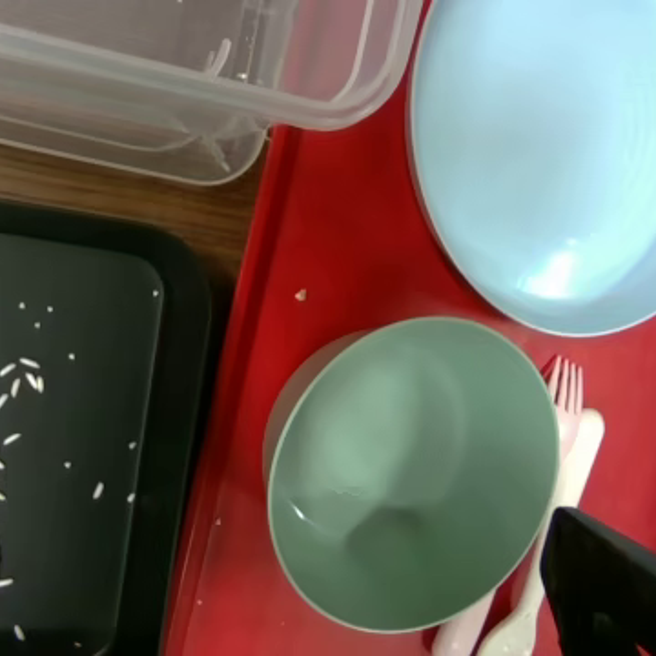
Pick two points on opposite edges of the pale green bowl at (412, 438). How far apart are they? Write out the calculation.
Physical size ≈ 11.8 cm
Opposite edges: (267, 478), (557, 471)
Apparent size = √((557 − 267)² + (478 − 471)²) = 290 px
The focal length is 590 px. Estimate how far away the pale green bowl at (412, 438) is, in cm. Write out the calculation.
Distance = focal length × physical size ÷ apparent size = 590 × 11.8 ÷ 290 = 24.0 cm
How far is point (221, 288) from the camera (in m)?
0.229
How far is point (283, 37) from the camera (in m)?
0.210
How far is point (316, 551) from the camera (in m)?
0.246
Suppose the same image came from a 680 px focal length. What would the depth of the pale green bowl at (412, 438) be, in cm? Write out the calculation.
Distance = focal length × physical size ÷ apparent size = 680 × 11.8 ÷ 290 = 27.7 cm
